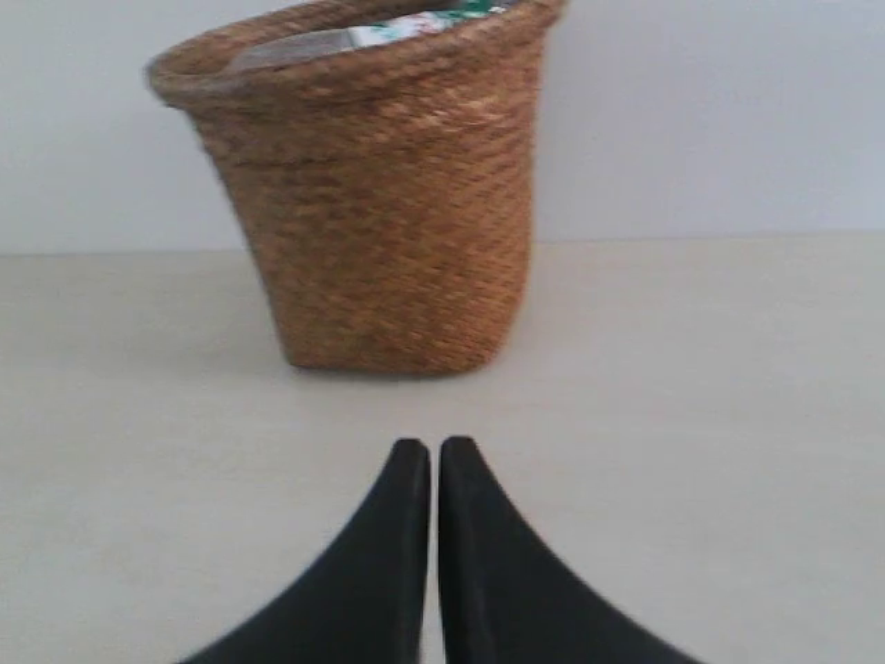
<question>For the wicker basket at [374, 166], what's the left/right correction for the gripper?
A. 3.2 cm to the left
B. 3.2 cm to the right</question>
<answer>A</answer>
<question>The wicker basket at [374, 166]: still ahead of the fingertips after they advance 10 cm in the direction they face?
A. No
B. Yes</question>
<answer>B</answer>
